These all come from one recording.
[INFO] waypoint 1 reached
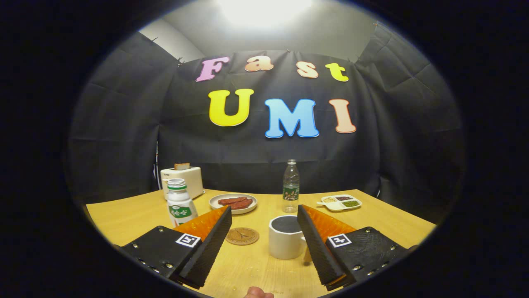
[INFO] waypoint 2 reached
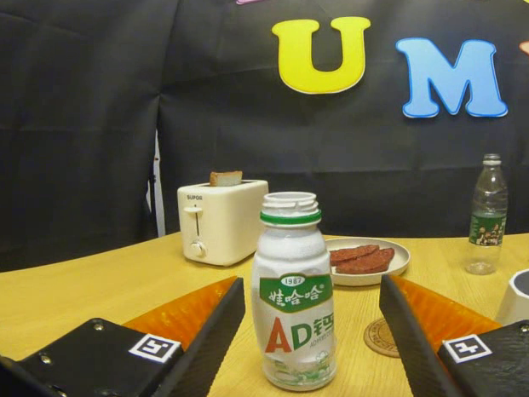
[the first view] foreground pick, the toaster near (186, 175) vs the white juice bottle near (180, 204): The white juice bottle.
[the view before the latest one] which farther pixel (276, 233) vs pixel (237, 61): Pixel (237, 61).
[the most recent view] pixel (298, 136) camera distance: 83.7 cm.
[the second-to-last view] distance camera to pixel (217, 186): 85.7 cm.
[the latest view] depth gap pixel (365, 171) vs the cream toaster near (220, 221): 26.9 cm.
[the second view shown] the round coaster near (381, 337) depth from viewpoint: 25.1 cm.
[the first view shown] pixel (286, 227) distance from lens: 21.9 cm.
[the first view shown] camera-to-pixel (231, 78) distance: 87.9 cm.
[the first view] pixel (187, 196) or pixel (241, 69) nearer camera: Pixel (187, 196).
